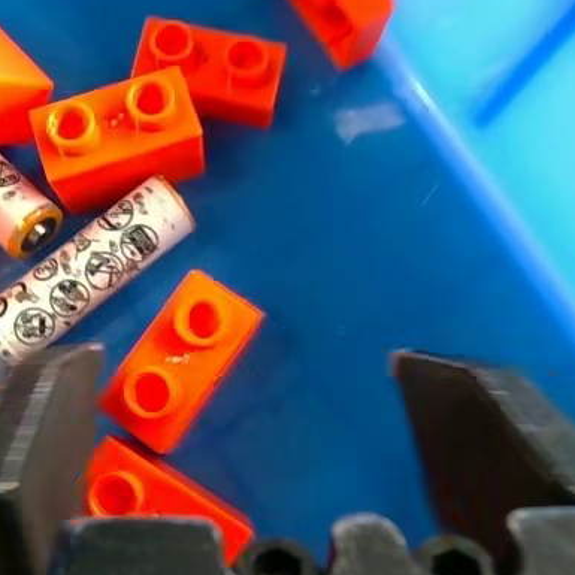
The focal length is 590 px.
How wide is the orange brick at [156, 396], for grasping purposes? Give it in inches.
0.7 in or so.
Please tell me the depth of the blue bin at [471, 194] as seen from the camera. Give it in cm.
About 12.7 cm from the camera.
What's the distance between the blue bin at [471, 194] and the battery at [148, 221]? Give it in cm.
7.0 cm or so.
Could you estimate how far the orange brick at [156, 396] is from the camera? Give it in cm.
Roughly 11.2 cm from the viewpoint.
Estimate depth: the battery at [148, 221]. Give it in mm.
Maybe 120 mm.
